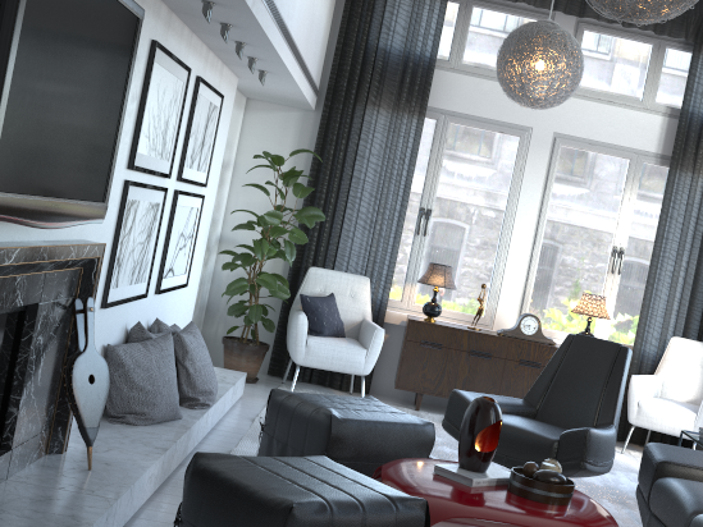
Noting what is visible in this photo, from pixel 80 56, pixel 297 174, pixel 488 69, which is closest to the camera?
pixel 80 56

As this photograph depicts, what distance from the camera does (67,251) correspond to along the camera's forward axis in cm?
371

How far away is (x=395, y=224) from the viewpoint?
26.2 ft

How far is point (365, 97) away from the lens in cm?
794

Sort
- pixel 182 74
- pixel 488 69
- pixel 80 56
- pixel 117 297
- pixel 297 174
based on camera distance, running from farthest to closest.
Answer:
1. pixel 488 69
2. pixel 297 174
3. pixel 182 74
4. pixel 117 297
5. pixel 80 56

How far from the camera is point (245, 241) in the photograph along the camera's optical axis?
320 inches

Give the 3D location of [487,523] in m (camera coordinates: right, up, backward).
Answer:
(0.56, -1.08, -4.67)

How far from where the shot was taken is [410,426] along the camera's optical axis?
4.90 meters

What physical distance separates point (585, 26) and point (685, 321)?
2.23m

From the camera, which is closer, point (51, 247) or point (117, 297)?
point (51, 247)

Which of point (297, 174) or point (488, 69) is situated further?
point (488, 69)

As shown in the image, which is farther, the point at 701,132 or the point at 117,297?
the point at 701,132

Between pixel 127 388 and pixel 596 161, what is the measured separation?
14.3ft

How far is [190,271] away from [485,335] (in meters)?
2.18

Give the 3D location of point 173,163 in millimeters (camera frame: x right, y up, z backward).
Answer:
(-822, 468, -5395)

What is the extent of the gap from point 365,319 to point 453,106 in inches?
64.5

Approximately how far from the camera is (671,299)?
7879 mm

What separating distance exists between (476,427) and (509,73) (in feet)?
10.1

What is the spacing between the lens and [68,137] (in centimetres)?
334

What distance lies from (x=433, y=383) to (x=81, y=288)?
388 cm

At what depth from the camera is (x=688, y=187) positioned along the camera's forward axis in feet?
25.9

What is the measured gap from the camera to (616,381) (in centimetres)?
570

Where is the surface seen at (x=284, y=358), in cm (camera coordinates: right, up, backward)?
(-46, -67, -804)
